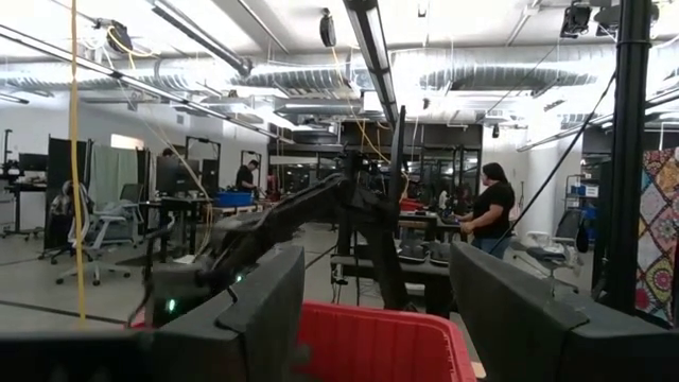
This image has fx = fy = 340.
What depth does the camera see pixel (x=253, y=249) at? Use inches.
Approximately 17.4 in.
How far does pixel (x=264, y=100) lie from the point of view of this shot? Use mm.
Approximately 5202 mm.
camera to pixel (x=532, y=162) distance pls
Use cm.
Approximately 514.3 cm.
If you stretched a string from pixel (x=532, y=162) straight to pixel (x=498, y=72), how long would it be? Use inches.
Approximately 77.7 in.
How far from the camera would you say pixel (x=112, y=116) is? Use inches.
Approximately 195.9 in.
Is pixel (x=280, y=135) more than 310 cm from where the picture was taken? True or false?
True.
